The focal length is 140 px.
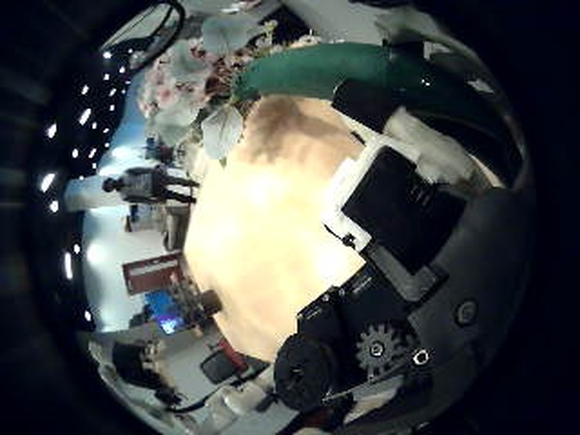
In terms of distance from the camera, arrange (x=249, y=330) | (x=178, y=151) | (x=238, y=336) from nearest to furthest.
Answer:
(x=249, y=330) → (x=238, y=336) → (x=178, y=151)

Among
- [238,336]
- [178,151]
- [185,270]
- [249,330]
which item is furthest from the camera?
[185,270]

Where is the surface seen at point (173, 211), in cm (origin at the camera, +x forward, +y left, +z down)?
(236.9, 236.1, -6.5)

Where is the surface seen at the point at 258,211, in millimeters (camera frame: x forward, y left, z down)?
(315, 63, -7)

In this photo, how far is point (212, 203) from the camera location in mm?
454

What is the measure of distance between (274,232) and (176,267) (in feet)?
15.216

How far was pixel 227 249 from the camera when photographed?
41.9cm

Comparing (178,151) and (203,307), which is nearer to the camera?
(203,307)

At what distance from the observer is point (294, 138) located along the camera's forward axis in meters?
0.242

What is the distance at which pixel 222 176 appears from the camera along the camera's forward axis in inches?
15.94

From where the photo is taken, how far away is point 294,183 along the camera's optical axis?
251 mm

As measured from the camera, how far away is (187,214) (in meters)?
2.743

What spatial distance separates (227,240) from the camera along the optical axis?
41.2cm

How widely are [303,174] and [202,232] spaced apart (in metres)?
0.528

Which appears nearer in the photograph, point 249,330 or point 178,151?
point 249,330

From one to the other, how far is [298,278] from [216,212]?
345 millimetres

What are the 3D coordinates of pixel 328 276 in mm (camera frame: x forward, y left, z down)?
(224, -78, 110)

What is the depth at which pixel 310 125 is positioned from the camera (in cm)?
22.0

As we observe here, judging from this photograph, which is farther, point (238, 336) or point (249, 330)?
point (238, 336)

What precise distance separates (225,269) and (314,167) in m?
0.441

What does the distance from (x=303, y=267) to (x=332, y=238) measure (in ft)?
0.278

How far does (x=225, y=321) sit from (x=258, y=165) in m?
0.742

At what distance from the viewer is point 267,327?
1.132 feet
